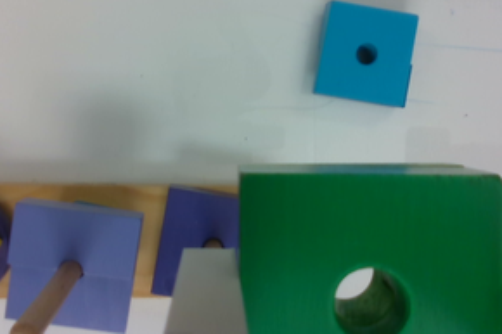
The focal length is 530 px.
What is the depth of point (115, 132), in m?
0.41
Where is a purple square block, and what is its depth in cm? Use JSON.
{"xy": [201, 217], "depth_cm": 38.3}
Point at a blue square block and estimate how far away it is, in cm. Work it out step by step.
Location: (366, 42)
Endpoints: (358, 100), (373, 8)
Size in pixels = sqrt((373 - 358)^2 + (100 - 8)^2) = 93 px
Real size: about 6.9 cm
Depth = focal length * real size / size in pixels = 530 * 6.9 / 93 = 39.3 cm
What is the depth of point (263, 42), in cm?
42.0
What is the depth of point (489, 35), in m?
0.43
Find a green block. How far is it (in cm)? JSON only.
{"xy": [419, 224], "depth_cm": 10.7}
